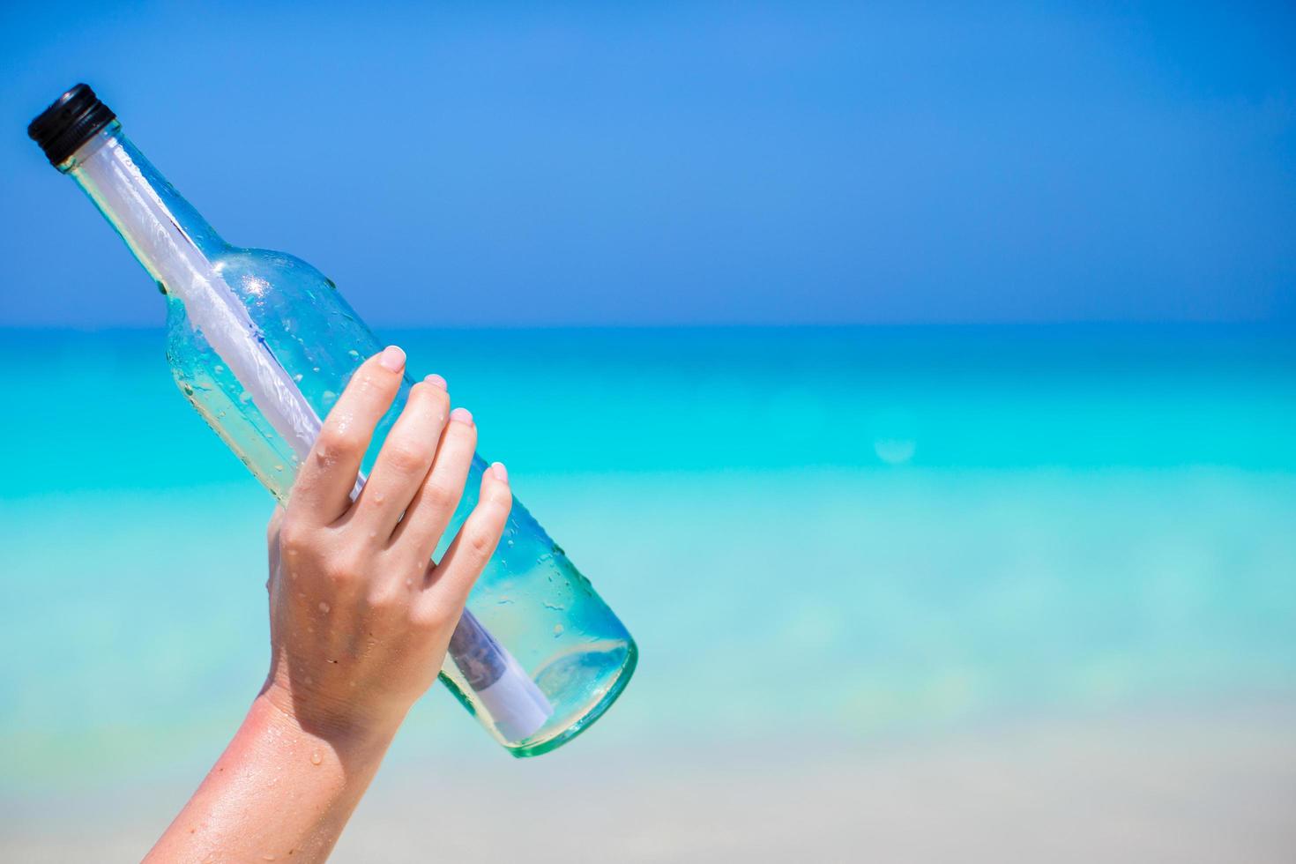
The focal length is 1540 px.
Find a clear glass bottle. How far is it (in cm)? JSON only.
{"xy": [293, 380], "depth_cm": 58.5}
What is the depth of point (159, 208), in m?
0.596
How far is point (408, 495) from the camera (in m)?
0.484
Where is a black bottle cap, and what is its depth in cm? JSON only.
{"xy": [69, 123], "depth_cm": 55.8}
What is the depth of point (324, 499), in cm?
47.6
